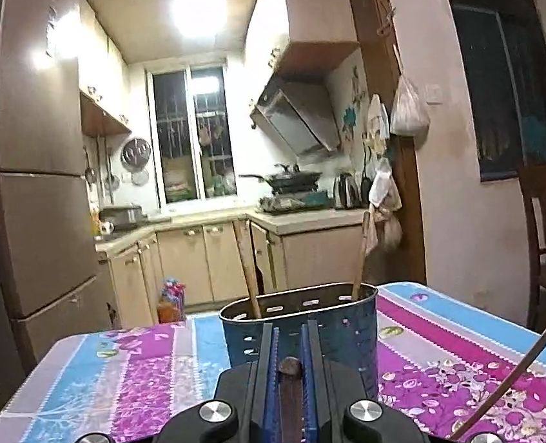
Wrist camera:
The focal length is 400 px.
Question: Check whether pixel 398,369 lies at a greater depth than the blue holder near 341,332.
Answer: Yes.

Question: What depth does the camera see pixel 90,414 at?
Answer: Roughly 0.42 metres.

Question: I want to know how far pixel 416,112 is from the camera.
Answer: Roughly 1.53 metres.

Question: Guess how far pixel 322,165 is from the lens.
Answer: Roughly 2.78 metres.

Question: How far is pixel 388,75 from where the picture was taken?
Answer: Roughly 1.61 metres.

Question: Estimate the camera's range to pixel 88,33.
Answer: Roughly 2.13 metres.

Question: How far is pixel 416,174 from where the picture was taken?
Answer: Roughly 1.60 metres.

